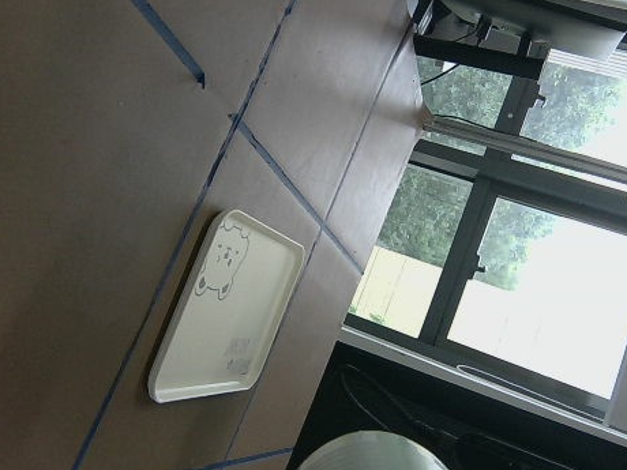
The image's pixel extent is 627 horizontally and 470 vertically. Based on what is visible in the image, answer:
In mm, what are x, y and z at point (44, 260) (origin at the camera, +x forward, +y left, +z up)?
(461, 192, -18)

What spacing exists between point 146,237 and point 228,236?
157mm

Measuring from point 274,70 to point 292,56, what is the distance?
4.4 centimetres

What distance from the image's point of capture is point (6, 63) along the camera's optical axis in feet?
1.24

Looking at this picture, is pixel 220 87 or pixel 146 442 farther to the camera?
pixel 146 442

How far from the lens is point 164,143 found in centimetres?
54.9

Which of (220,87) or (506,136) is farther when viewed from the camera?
(506,136)

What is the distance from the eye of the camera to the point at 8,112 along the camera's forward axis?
39.0 cm

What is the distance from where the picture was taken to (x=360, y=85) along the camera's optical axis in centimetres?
97.1

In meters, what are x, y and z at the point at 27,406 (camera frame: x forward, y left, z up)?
(0.498, 0.219, -0.132)

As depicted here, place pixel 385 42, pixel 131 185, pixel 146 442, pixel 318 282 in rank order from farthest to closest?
pixel 318 282, pixel 385 42, pixel 146 442, pixel 131 185

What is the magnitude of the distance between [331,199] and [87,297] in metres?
0.56

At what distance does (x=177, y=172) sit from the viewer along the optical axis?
22.93 inches

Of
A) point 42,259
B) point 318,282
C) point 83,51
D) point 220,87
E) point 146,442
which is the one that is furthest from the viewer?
point 318,282

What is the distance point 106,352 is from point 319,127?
17.12 inches

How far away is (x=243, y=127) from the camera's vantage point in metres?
0.67

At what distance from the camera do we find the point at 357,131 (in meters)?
1.03

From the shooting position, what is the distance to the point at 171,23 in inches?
19.86

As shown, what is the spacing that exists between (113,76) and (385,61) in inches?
26.13

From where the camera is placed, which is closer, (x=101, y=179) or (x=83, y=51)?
(x=83, y=51)

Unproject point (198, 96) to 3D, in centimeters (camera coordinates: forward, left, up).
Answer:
(57.4, 10.4, 12.6)

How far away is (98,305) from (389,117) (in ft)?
2.51

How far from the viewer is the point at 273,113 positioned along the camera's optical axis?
0.72 meters
